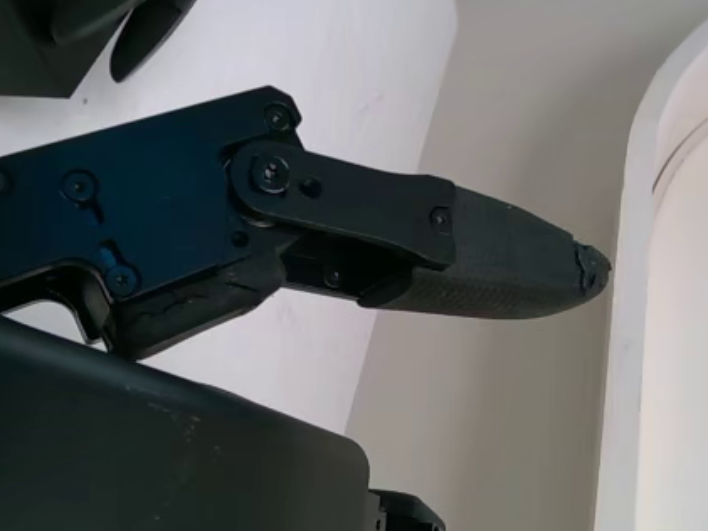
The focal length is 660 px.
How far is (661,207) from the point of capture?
0.893 m

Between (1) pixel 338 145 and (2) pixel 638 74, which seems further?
(2) pixel 638 74

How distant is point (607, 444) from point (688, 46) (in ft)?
1.709

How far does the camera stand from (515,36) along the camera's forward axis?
1110mm

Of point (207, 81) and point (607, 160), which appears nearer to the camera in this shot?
point (207, 81)

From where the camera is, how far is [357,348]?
2.185ft

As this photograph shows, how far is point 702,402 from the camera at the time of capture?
0.743m

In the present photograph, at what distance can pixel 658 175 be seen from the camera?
900 mm

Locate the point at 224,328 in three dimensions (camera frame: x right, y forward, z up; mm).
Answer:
(-85, 426, -41)

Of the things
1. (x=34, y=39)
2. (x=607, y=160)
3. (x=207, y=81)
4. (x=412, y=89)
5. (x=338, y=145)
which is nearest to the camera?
(x=34, y=39)

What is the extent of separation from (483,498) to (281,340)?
13.83 inches

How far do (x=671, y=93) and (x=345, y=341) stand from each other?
49.8cm

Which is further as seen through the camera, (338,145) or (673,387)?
(673,387)

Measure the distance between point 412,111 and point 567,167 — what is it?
1.011 feet

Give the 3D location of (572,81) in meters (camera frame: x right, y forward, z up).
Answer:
(0.334, 1.035, 0.282)

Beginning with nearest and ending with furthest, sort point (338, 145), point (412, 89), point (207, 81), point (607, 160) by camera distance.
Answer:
point (207, 81)
point (338, 145)
point (412, 89)
point (607, 160)

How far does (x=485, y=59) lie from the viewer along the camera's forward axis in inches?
43.30

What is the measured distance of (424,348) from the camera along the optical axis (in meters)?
0.818

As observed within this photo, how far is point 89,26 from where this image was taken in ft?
0.716

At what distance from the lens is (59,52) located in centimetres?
22.5

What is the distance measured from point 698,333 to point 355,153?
47.4 cm

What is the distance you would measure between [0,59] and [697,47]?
0.836 meters

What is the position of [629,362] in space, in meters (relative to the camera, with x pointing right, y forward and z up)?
(0.262, 0.641, -0.092)
